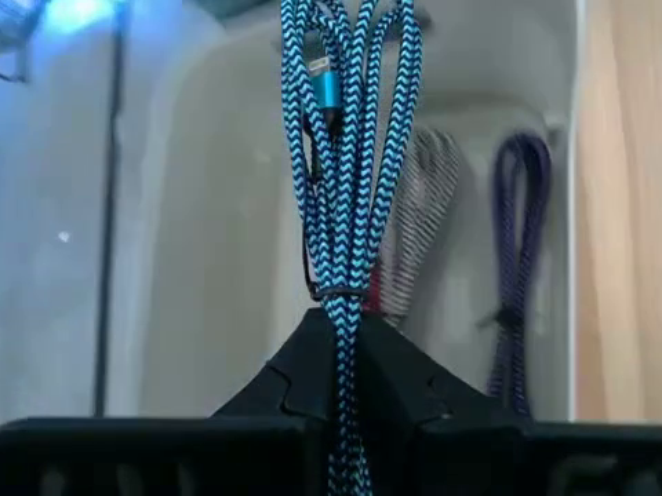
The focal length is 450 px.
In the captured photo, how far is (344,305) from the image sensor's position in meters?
0.095

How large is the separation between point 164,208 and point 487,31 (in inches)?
6.17

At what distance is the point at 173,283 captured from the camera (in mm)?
175

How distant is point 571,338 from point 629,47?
4.37 inches

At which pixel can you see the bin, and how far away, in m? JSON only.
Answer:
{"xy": [197, 277], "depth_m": 0.188}

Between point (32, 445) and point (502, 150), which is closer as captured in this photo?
point (32, 445)

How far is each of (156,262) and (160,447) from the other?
5.70 inches

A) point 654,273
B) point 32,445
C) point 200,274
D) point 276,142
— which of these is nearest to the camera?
point 32,445

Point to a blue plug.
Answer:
(323, 83)

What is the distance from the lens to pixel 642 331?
161 millimetres

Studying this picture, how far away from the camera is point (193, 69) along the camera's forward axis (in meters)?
0.169

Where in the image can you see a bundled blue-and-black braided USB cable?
(341, 153)

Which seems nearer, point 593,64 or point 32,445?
point 32,445

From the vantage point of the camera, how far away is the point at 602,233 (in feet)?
0.560

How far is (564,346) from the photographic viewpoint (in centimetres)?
17.0

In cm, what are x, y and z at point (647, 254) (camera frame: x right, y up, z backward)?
(11.0, -0.2, -16.4)

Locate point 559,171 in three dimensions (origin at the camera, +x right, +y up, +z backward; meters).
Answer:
(0.087, 0.029, -0.178)

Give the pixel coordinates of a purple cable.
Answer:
(520, 262)

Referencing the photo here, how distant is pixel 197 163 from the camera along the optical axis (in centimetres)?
18.7

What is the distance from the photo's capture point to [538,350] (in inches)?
6.80

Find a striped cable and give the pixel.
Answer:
[417,207]

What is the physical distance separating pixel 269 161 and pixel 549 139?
0.402ft
